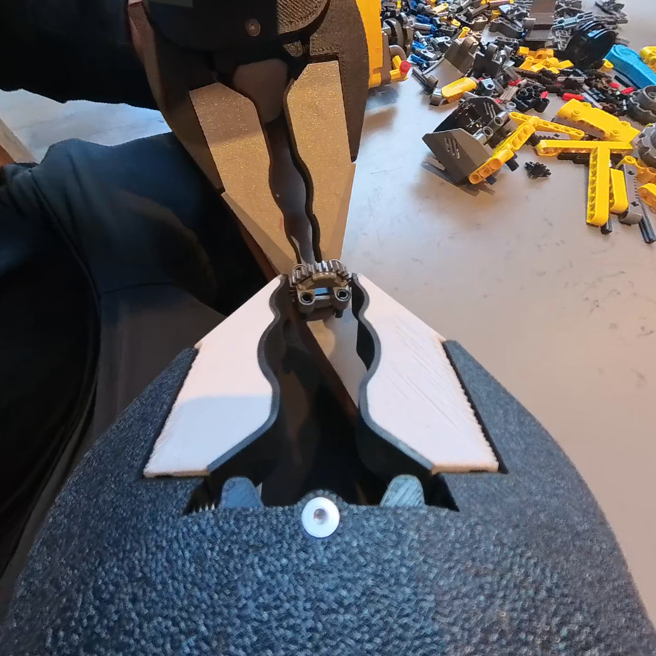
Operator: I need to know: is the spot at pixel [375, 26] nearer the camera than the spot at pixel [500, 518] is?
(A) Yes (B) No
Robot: (B) No
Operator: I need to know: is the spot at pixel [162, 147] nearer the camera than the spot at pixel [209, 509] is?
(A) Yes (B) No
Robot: (B) No
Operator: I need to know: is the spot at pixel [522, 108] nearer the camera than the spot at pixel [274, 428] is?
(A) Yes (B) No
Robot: (B) No
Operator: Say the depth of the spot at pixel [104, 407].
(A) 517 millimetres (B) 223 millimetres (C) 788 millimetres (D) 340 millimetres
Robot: (B) 223 millimetres
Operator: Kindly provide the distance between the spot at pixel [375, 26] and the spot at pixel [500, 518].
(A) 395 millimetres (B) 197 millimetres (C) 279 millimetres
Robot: (C) 279 millimetres
